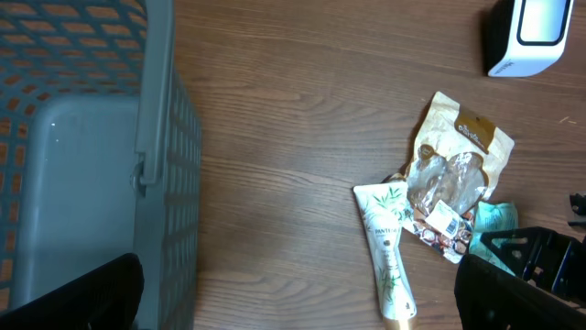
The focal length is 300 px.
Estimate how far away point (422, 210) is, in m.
0.443
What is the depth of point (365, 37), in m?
0.495
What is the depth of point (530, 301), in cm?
6.4
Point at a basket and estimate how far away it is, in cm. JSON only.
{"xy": [101, 131], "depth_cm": 42.0}
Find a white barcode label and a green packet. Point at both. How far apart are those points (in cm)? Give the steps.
White barcode label: at (442, 219), depth ~ 44.1 cm
Green packet: at (497, 216), depth ~ 44.6 cm
Offset across the image ~ 8.7 cm
Depth offset = 44.6 - 44.1 = 0.5 cm
Straight-line distance = sqrt(offset across the image**2 + depth offset**2) = sqrt(8.7**2 + 0.5**2) = 8.7 cm
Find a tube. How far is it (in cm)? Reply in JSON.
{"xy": [385, 207], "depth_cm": 43.8}
